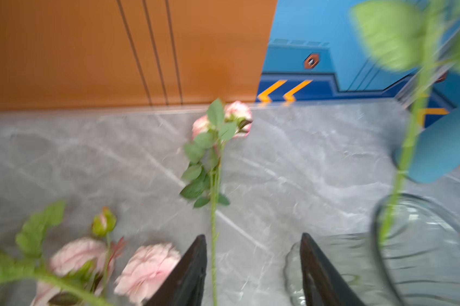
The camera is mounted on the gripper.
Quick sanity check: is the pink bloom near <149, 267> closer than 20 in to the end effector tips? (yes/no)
Yes

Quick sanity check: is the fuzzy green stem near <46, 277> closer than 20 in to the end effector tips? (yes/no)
Yes

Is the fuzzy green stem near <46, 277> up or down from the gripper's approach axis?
Down

